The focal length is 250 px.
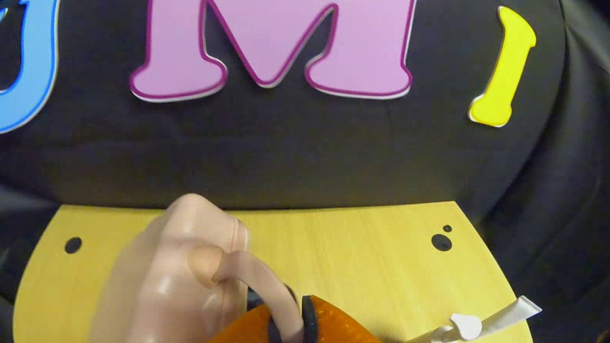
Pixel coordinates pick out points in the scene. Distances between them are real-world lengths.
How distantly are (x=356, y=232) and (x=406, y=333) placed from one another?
258mm

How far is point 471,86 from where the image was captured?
12.84 inches

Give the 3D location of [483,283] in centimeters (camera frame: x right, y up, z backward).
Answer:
(40.6, -27.4, -39.5)

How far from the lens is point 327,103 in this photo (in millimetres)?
325

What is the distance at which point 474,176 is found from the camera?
515mm

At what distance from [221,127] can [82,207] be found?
476 mm

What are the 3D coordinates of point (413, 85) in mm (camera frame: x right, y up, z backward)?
(161, 147, -324)

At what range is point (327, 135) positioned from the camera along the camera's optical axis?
0.36 metres

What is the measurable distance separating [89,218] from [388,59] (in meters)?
0.69

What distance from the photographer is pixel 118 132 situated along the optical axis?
278 millimetres

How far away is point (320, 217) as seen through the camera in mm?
523

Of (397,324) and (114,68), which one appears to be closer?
(114,68)

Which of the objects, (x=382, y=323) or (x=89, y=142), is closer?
(x=89, y=142)

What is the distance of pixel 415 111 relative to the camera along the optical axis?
358mm

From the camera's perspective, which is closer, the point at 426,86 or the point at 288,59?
the point at 288,59

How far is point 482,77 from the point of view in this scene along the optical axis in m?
0.32

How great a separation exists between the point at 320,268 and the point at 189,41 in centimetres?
44.6

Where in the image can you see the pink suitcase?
[163,298]

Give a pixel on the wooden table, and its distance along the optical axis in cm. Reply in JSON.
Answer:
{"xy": [341, 244], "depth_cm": 47.1}

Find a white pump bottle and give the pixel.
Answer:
(454, 333)
